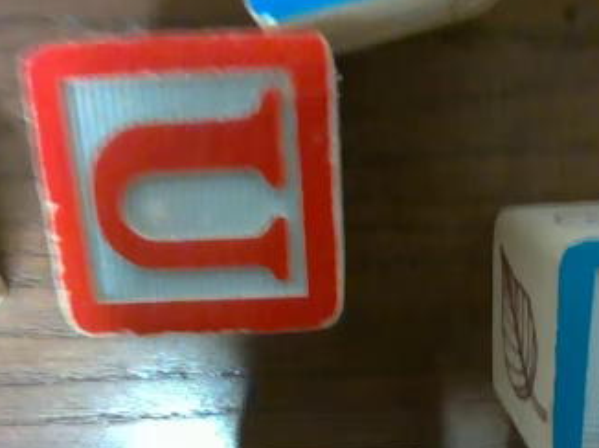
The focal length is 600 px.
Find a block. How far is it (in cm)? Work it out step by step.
Pixel: (184, 120)
Edges: (43, 189), (339, 179)
Span in pixels = √((339 - 43)² + (189 - 179)²) = 296 px
True span ≈ 2.9 cm
Distance = focal length · true span / span in pixels = 600 · 2.9 / 296 = 5.9 cm
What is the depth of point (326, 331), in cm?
9.7
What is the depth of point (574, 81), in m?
0.087
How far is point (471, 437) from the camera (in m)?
0.102
